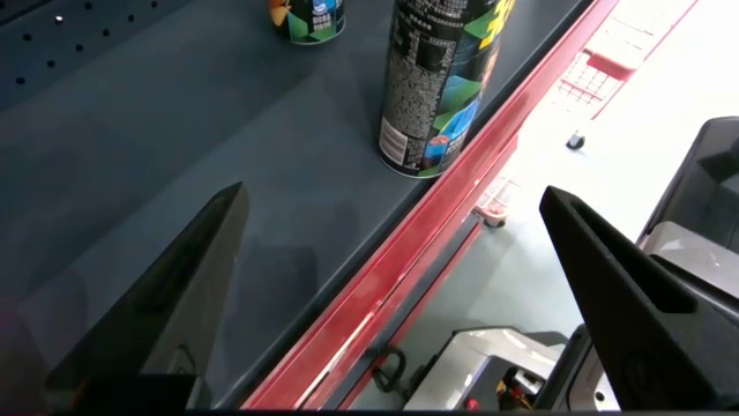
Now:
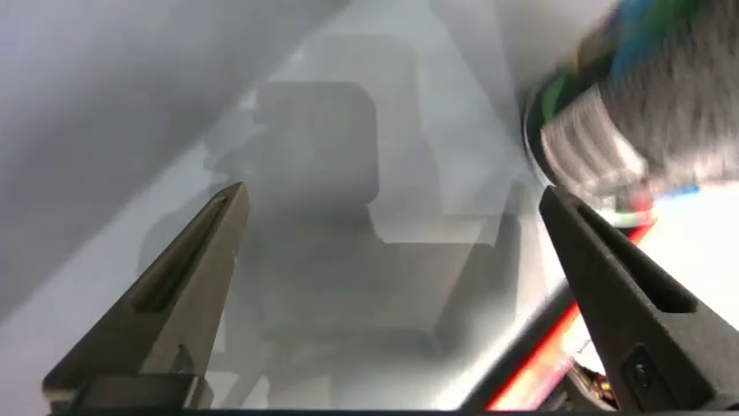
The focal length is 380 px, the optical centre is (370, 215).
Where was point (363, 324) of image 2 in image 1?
[310, 218]
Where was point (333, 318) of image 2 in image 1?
[295, 216]
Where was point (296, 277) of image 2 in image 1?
[276, 199]
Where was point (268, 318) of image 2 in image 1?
[261, 218]
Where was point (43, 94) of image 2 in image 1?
[144, 125]
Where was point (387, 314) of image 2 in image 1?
[323, 213]
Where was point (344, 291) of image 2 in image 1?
[301, 204]
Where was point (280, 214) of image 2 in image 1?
[268, 172]
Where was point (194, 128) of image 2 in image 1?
[224, 137]
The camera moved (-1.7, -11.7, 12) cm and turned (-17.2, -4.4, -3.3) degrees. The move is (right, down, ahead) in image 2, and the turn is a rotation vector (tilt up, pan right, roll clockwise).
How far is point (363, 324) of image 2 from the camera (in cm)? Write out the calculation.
In image 1: (310, 218)
Lens distortion: small
Corrected for the turn = (310, 218) rotated by (17.2, 4.4, 3.3) degrees = (341, 98)
Disparity in y = 98 - 324 = -226 px
Pixels from centre = 98 - 215 = -117 px
Depth = (focal length × move down - pixels from centre × move ahead) / disparity = (380 × (-11.7) - (-117) × 12) / (-226) = (-4446 - (-1404)) / (-226) = -3042 / (-226) = 13.5 cm
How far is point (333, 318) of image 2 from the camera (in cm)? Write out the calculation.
In image 1: (295, 216)
Lens distortion: small
Corrected for the turn = (295, 216) rotated by (17.2, 4.4, 3.3) degrees = (326, 95)
Disparity in y = 95 - 318 = -223 px
Pixels from centre = 95 - 215 = -120 px
Depth = (focal length × move down - pixels from centre × move ahead) / disparity = (380 × (-11.7) - (-120) × 12) / (-223) = (-4446 - (-1440)) / (-223) = -3006 / (-223) = 13.5 cm
